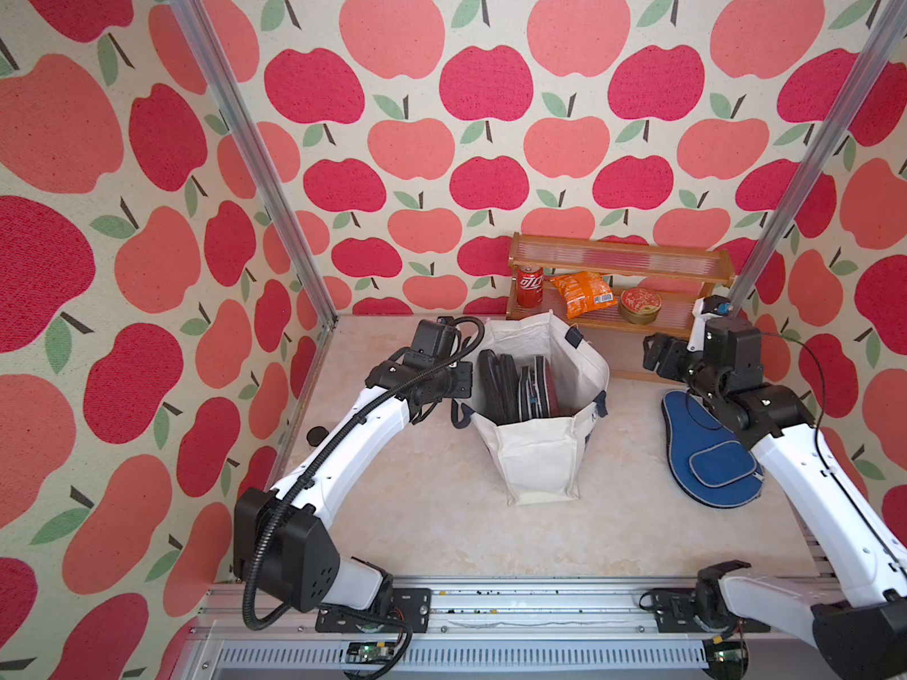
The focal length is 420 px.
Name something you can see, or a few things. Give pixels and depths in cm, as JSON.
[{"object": "orange snack bag", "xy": [586, 292], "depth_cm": 101.3}, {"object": "red cola can", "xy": [530, 278], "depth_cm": 96.4}]
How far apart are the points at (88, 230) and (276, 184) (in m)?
0.459
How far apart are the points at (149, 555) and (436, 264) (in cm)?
83.3
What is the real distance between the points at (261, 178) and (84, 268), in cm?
46.3
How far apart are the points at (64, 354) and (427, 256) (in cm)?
74.3
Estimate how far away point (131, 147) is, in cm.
60.1
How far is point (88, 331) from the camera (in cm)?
54.5
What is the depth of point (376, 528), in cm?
85.5
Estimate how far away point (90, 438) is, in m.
0.550
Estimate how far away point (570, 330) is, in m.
0.856
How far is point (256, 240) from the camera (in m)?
0.922
